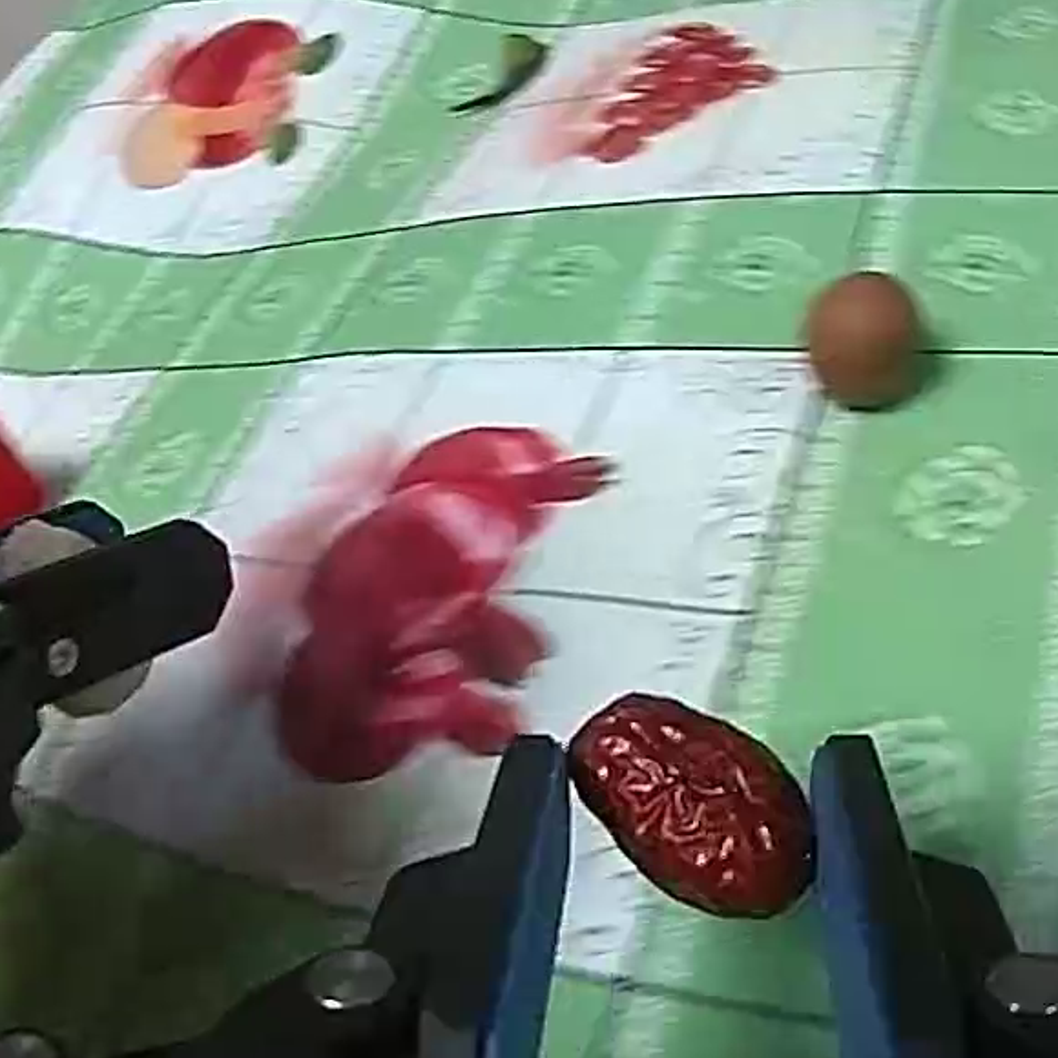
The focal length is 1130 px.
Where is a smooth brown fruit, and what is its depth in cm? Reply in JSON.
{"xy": [865, 332], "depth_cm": 19.9}
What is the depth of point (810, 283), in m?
0.243
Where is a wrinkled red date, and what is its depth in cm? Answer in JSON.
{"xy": [694, 803], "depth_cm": 11.2}
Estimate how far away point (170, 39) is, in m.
0.401
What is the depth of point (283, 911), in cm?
16.7
